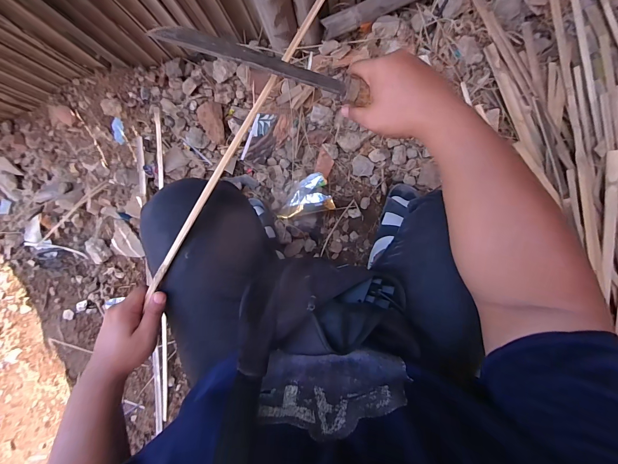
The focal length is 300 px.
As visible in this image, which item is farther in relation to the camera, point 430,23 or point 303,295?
point 430,23

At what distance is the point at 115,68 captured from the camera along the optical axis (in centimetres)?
72.4

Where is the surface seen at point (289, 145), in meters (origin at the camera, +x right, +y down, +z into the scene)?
(-0.050, -0.218, 0.756)

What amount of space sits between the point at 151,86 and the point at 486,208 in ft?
2.660

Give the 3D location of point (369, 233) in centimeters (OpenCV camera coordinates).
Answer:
(15.9, 0.3, 78.8)

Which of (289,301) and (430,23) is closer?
(289,301)

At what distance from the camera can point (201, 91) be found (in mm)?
749

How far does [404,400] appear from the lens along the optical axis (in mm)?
272

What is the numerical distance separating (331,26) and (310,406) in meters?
0.750

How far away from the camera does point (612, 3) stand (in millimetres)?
652

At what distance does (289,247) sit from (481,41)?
2.220 ft

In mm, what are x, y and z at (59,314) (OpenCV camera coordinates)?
(-724, 240, 866)

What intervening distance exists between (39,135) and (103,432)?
2.666 feet

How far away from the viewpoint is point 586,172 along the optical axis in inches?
25.48

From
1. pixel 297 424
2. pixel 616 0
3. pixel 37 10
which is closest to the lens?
pixel 297 424

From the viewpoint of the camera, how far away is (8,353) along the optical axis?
868 millimetres

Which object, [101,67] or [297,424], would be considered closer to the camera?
[297,424]

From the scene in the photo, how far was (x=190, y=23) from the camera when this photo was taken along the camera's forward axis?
65.8 centimetres

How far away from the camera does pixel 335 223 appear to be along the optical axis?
0.793 metres

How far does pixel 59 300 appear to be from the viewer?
86.3 cm

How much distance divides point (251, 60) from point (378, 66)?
0.451 feet

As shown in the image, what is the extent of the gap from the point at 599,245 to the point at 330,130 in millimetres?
651

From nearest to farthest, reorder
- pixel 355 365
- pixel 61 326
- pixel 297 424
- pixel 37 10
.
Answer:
pixel 297 424
pixel 355 365
pixel 37 10
pixel 61 326
